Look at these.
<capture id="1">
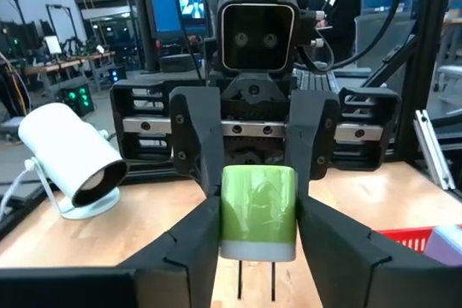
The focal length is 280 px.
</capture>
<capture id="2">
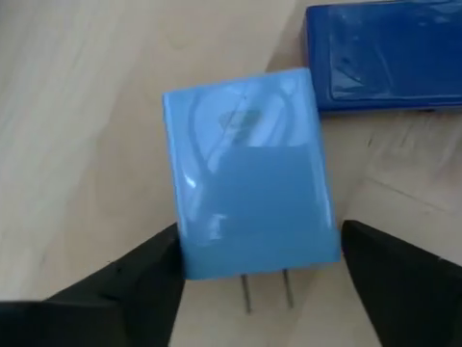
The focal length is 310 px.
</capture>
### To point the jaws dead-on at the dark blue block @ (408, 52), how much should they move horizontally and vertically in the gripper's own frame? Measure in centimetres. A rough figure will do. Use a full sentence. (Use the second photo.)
Aiming the tool tip at the dark blue block @ (408, 52) without moving forward requires 4 cm to the right and 6 cm up.

